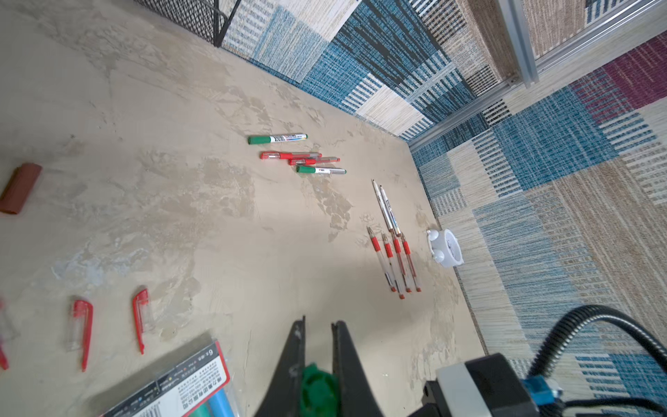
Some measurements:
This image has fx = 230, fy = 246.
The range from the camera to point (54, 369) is 0.179 meters.
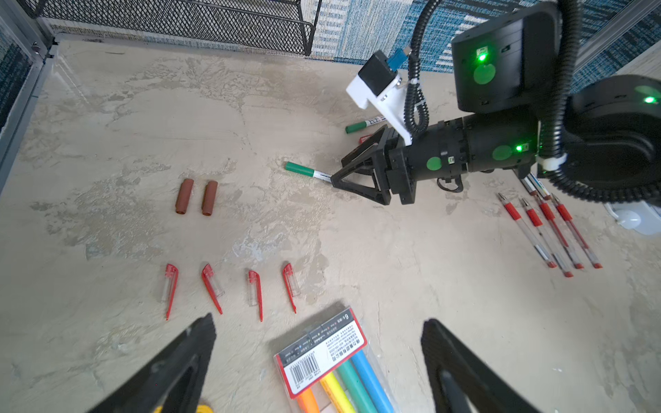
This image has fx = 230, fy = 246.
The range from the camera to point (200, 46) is 0.418 meters.
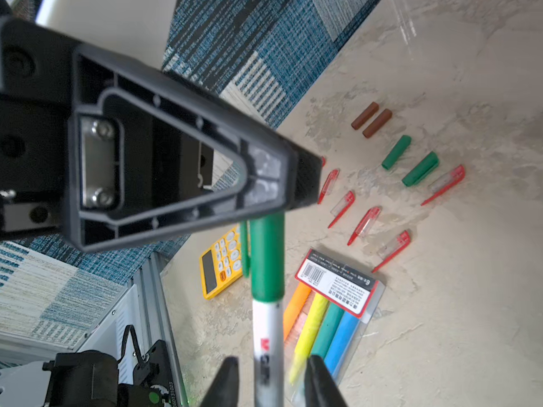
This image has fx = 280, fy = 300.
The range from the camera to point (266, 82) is 0.579 meters.
